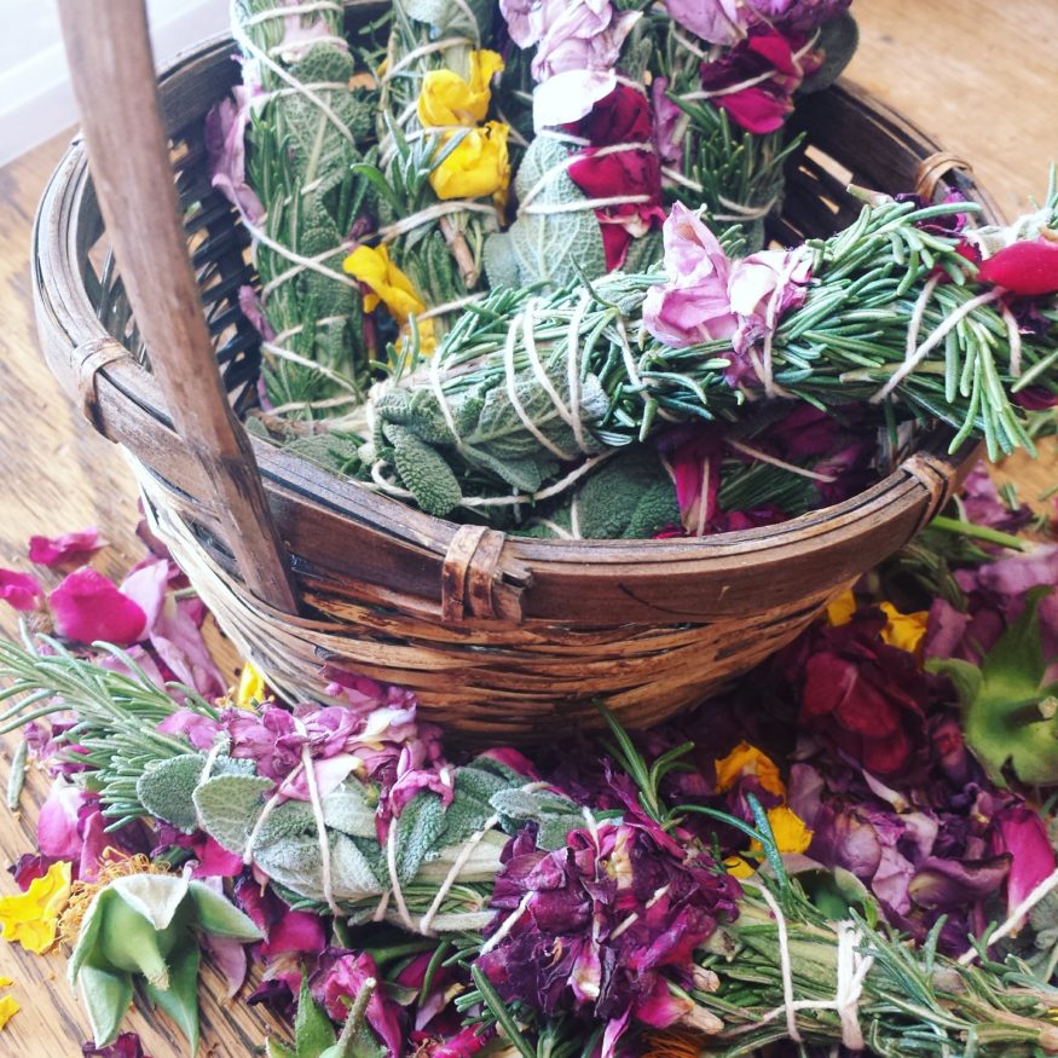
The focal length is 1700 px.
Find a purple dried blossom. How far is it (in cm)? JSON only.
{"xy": [605, 924], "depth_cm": 37.8}
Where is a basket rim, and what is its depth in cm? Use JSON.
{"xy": [417, 530], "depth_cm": 36.8}
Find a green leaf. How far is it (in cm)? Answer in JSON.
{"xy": [545, 231], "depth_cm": 46.1}
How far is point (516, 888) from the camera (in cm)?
38.6
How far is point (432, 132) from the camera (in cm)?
46.9
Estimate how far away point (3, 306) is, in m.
0.594
